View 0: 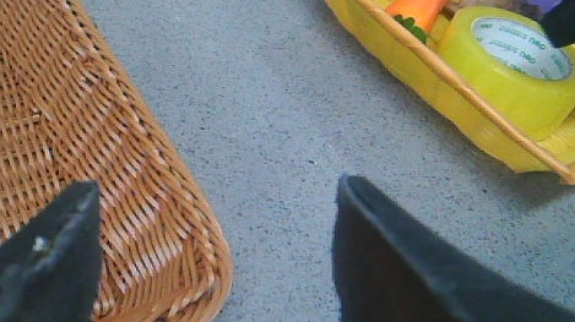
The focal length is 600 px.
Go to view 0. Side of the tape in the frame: right.
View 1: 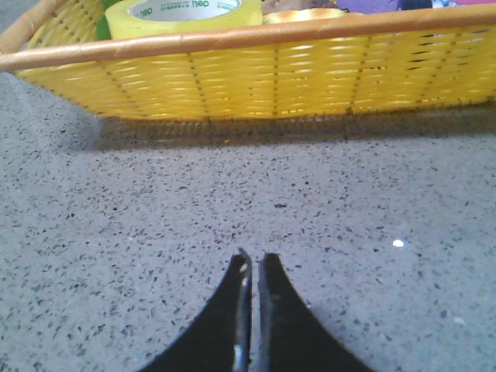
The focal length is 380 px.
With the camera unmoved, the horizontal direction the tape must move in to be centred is right.
